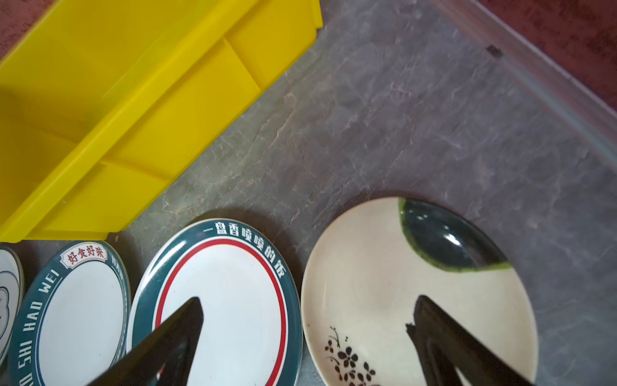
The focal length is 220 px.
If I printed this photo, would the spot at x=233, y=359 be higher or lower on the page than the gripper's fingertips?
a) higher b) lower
b
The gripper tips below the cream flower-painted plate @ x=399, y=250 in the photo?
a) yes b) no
a
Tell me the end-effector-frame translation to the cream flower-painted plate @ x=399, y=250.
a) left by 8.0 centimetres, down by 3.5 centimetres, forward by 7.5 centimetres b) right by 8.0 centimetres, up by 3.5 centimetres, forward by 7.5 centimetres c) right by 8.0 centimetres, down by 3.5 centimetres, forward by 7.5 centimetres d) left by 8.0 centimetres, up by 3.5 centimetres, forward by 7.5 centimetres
c
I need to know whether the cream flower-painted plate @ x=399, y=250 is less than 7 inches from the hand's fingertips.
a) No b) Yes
b
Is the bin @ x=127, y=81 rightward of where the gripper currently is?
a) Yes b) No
b
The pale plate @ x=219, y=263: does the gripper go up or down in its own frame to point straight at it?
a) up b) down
b
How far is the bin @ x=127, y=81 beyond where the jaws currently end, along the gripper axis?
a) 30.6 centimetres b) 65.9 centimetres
a
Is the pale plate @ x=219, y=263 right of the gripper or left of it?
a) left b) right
a
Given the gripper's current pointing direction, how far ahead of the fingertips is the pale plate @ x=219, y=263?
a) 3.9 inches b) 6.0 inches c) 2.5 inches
a
